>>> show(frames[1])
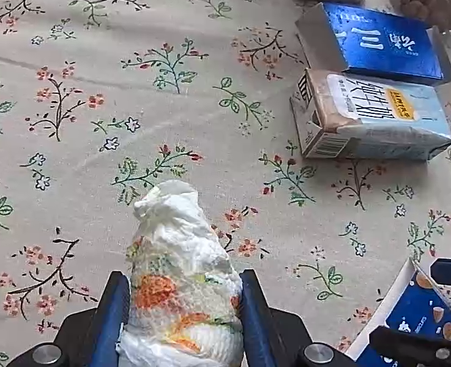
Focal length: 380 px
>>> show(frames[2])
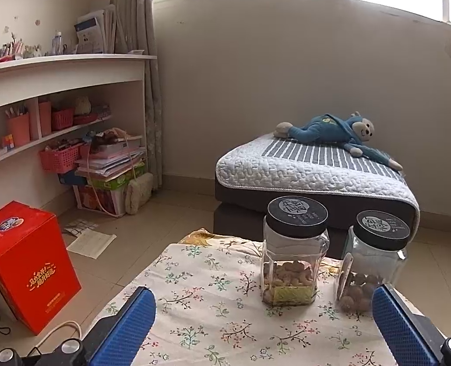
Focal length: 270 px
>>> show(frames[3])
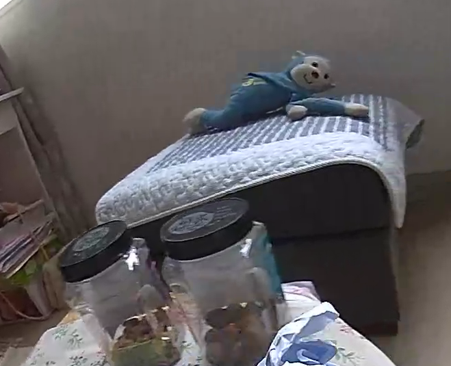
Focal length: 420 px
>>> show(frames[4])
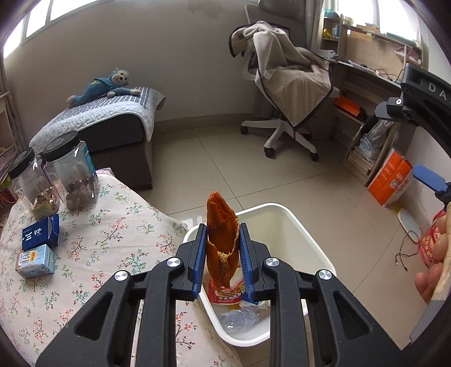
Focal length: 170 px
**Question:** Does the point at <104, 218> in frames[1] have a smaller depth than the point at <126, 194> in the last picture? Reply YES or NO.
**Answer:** YES

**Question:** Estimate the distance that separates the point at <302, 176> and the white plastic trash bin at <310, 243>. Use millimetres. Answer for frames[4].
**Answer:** roughly 686 millimeters

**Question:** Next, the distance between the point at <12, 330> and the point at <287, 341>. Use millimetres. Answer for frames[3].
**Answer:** roughly 1564 millimeters

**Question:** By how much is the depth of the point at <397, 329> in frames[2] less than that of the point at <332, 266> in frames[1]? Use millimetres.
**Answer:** 150 millimeters

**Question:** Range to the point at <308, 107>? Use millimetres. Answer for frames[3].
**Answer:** roughly 877 millimeters

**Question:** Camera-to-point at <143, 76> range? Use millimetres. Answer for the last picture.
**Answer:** roughly 868 millimeters

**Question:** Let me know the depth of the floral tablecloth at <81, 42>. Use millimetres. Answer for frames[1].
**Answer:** roughly 241 millimeters

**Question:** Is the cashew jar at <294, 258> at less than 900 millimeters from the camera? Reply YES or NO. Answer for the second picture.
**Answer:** YES

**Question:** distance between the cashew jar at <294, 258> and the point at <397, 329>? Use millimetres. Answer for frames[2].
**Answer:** roughly 307 millimeters

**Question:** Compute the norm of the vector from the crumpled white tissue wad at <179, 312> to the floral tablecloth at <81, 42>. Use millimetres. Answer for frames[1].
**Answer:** roughly 221 millimeters

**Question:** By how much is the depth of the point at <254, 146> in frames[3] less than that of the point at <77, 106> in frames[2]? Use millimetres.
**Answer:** 371 millimeters

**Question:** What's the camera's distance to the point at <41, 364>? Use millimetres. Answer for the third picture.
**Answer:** roughly 568 millimeters

